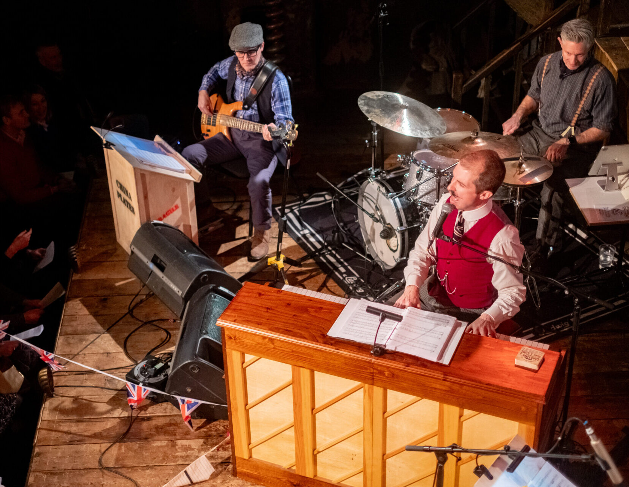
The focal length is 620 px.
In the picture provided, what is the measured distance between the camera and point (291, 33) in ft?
24.3

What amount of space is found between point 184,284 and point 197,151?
1375 mm

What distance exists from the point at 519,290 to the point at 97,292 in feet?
10.1

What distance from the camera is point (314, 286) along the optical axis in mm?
4598

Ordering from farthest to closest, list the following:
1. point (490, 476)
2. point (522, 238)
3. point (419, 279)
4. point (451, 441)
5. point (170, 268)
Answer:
point (522, 238)
point (170, 268)
point (419, 279)
point (451, 441)
point (490, 476)

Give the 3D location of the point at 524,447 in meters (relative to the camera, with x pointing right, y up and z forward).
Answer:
(0.71, -0.69, 2.08)

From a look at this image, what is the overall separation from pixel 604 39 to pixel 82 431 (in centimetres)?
507

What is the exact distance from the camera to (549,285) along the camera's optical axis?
449 centimetres

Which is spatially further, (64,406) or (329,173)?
(329,173)

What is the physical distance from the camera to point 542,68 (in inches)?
185

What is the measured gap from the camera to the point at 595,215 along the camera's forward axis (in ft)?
12.0

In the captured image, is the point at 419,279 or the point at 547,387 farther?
the point at 419,279

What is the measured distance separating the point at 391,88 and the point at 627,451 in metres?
5.69

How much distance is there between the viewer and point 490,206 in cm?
304

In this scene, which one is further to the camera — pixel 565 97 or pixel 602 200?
pixel 565 97

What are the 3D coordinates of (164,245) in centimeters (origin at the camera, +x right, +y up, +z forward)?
(-101, -1, 416)

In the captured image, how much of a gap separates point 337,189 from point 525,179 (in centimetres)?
136

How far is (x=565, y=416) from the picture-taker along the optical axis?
3.00 meters

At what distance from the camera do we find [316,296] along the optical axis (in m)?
3.15

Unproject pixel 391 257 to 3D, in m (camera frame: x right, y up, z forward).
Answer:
(0.56, -0.10, 4.52)

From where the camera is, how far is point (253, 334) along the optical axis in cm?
264

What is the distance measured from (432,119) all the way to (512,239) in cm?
147

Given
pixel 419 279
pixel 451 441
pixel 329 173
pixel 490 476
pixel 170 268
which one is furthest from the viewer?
pixel 329 173
